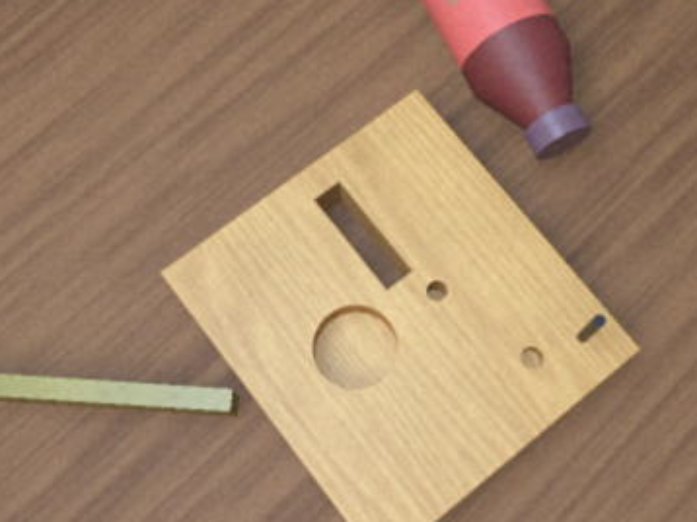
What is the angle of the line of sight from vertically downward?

15°.

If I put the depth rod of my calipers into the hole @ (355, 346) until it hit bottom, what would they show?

17 mm.

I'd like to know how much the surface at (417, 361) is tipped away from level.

0°.

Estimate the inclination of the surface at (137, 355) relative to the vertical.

90°.

